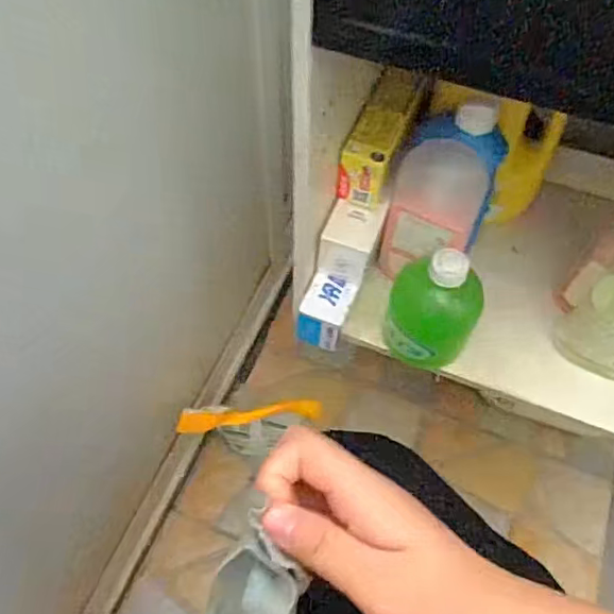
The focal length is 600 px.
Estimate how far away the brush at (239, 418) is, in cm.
70.7
